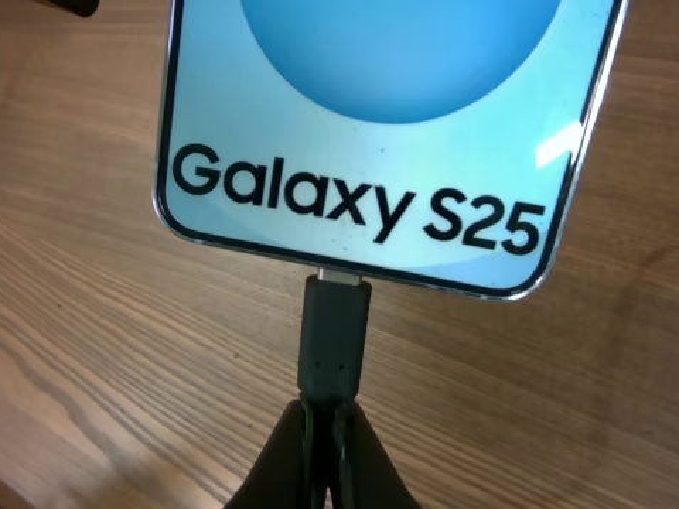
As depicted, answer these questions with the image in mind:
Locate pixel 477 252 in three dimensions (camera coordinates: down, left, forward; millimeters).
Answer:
(0, -22, 74)

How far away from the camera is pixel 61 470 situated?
38.6 cm

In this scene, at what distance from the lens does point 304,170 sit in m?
0.07

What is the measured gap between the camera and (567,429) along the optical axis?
0.28 metres

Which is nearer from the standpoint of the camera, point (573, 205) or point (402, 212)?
point (402, 212)

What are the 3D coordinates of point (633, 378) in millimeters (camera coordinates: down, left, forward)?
(73, -174, 275)

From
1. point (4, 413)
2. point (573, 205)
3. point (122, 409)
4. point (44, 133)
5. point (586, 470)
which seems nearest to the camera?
point (586, 470)

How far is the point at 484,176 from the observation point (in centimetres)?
7.2

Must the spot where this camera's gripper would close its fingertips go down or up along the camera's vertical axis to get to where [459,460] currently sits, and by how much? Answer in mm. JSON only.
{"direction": "down", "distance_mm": 97}

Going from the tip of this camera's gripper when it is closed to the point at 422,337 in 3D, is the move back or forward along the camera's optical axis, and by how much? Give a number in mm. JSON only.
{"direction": "forward", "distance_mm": 222}

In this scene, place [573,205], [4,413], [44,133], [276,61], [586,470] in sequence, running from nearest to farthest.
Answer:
[276,61] → [586,470] → [573,205] → [4,413] → [44,133]

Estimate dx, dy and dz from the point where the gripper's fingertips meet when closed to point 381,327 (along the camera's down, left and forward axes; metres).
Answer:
(0.017, -0.032, 0.232)

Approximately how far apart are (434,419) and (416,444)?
21mm

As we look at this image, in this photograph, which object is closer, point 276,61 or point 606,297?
point 276,61

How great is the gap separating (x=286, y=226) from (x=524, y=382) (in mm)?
265

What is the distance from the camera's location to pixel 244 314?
0.36 meters

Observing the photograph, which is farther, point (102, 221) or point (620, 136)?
point (102, 221)

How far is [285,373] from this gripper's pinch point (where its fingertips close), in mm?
256

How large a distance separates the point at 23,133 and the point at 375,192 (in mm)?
573

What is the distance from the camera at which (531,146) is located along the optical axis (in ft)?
0.23

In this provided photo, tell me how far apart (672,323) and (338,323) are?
0.909 ft

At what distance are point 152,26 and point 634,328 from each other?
1.670 ft

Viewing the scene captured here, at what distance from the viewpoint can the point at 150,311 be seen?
1.285 feet

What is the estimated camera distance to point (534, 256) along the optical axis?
7.4 centimetres

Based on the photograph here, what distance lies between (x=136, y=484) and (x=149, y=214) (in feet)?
0.75

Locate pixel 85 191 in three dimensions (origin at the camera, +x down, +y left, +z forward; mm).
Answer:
(-63, 254, 448)

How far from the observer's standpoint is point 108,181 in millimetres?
441
